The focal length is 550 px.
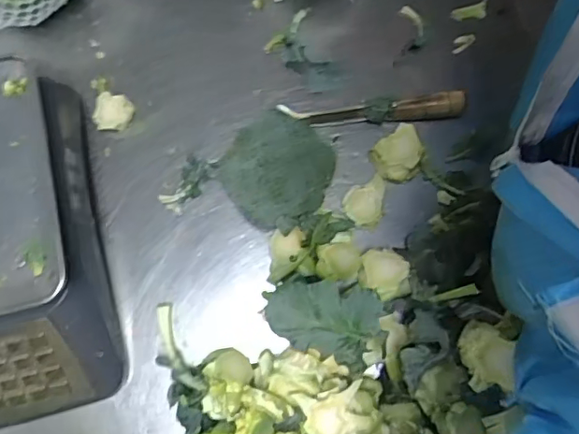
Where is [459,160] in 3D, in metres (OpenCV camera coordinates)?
(0.185, -0.061, 0.597)

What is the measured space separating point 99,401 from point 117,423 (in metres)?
0.029

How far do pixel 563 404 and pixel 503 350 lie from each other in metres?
0.226

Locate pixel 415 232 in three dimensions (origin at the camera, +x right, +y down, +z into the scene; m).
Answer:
(0.135, 0.017, 0.589)

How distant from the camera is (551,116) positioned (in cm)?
32.2

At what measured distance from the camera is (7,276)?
0.486m

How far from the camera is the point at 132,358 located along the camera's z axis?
0.577 metres

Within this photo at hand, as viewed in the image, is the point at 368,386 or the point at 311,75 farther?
the point at 311,75

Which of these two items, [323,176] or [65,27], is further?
[65,27]

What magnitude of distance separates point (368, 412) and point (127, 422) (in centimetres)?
25.5

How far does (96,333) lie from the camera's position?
0.534 m

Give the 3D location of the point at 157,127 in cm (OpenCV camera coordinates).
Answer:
(-15.0, -10.2, 62.6)

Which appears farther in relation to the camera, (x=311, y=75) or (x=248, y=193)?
(x=311, y=75)

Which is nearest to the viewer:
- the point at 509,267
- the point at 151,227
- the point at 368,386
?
the point at 509,267

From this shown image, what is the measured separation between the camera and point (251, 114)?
626 mm

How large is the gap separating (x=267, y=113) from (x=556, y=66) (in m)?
0.307

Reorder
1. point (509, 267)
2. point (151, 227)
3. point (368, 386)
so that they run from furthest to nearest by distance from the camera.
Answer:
point (151, 227), point (368, 386), point (509, 267)

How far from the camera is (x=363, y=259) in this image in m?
0.562

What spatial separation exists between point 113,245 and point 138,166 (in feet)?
0.302

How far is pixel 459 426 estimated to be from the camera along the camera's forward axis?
46.7 cm

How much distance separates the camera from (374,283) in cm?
54.7

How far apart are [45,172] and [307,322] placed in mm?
277

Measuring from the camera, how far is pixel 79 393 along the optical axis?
0.541 metres
